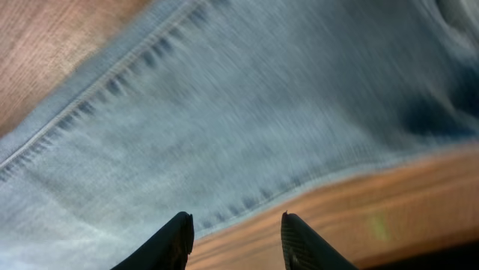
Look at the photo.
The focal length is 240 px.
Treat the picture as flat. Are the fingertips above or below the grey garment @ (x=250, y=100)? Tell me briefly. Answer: In the picture, the fingertips are below the grey garment @ (x=250, y=100).
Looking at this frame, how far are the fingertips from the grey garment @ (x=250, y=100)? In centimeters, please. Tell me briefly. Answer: The grey garment @ (x=250, y=100) lies roughly 7 cm from the fingertips.
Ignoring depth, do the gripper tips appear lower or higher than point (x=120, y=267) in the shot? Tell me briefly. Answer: In the shot, the gripper tips appear higher than point (x=120, y=267).
